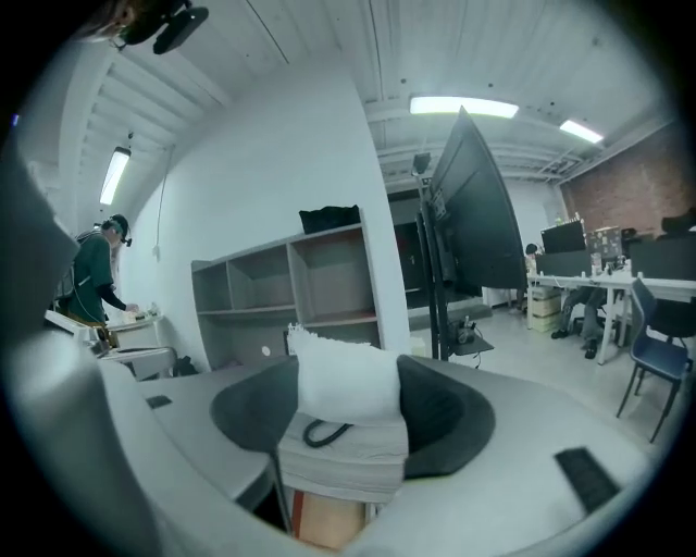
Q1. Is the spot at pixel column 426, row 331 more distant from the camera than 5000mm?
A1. no

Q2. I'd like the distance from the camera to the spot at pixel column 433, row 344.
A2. about 1080mm

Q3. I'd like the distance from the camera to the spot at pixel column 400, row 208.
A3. about 3291mm

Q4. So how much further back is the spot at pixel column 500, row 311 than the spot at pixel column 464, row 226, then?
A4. about 1853mm

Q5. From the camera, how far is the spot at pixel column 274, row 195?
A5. about 657mm

